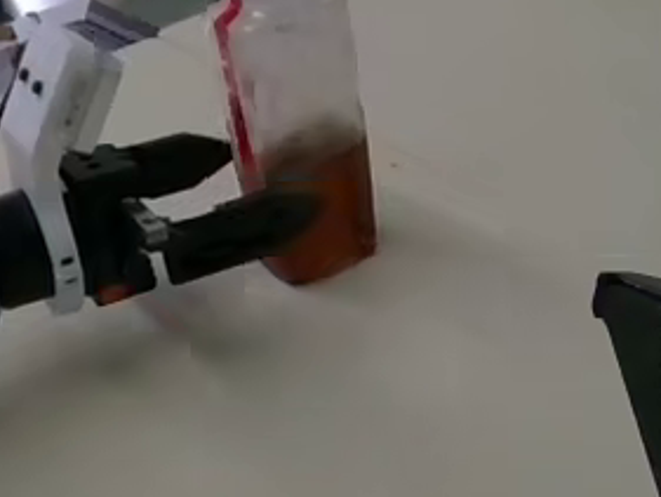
Of the surface at (636, 281) and the surface at (135, 382), the one with the larger depth is the surface at (135, 382).
Checking the surface at (234, 38) against the surface at (198, 168), the farther from the camera turns out to be the surface at (198, 168).
From the surface at (283, 389) to the surface at (349, 368) it is 1 in.
The distance between the lens and the surface at (231, 123) is 16 in.
